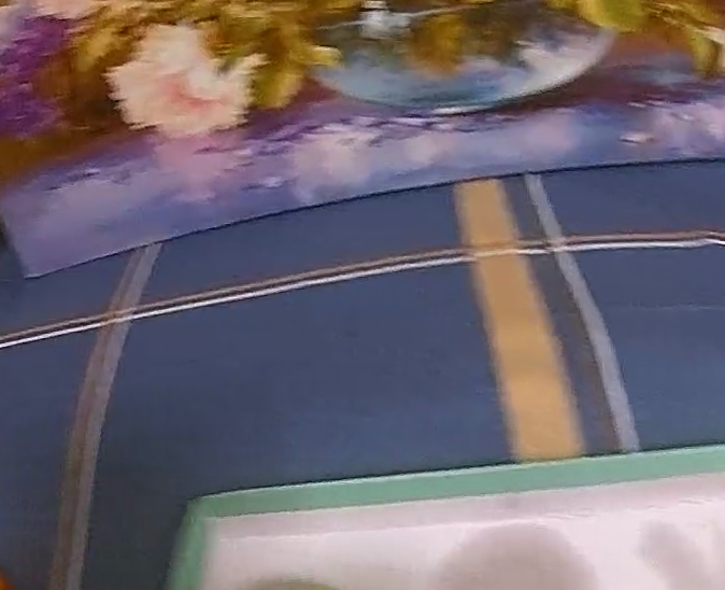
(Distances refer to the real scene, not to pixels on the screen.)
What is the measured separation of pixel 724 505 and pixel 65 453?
0.296 metres

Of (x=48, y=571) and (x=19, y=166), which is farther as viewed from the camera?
(x=19, y=166)

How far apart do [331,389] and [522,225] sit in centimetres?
14.1

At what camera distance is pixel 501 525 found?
0.226 m

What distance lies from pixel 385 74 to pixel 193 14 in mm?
112

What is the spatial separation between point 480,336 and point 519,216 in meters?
0.094

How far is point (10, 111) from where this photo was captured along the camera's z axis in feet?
1.185

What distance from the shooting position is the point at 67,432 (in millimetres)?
304

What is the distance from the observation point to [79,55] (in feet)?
1.138

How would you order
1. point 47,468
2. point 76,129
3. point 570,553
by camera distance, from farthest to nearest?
point 76,129 > point 47,468 > point 570,553

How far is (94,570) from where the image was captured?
0.805 ft

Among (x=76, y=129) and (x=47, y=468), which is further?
(x=76, y=129)

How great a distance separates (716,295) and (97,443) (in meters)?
0.308

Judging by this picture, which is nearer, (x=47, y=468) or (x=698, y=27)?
(x=47, y=468)

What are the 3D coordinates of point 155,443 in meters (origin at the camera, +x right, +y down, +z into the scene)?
(-0.095, 0.065, 0.287)

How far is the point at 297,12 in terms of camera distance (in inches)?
13.39

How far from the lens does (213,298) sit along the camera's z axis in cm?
35.2

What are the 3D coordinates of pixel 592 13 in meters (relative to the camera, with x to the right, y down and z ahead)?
(0.125, -0.164, 0.334)

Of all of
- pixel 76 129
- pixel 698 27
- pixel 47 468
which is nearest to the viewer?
pixel 47 468

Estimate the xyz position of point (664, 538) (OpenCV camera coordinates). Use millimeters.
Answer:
(111, 84, 210)

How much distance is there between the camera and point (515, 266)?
32.1 cm

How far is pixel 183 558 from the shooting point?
21.2 cm

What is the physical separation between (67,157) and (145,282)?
9.8cm
